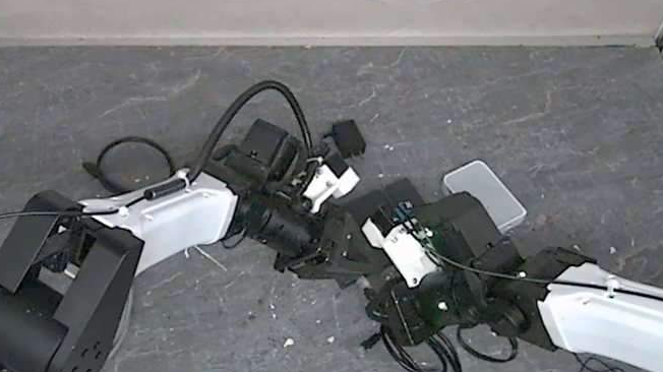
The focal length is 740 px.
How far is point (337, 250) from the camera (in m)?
0.818
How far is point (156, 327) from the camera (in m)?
0.921
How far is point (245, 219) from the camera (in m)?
0.735
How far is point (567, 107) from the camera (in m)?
1.152
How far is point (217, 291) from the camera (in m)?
0.950
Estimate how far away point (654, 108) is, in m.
1.155
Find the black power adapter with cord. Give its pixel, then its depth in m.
(349, 138), 1.098 m
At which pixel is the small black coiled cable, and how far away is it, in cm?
(95, 168), 106.2 cm
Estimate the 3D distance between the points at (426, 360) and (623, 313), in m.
0.367
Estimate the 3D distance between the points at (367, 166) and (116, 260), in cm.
61.3
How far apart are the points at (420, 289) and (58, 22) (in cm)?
77.3
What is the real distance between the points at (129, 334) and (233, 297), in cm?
13.5
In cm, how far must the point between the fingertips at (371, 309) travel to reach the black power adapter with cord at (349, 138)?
29.0
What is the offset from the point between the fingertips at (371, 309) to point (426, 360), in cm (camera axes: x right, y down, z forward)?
6.7, 6.4, 0.9
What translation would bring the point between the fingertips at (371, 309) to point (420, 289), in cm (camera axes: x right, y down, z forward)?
4.1, -4.8, -9.6
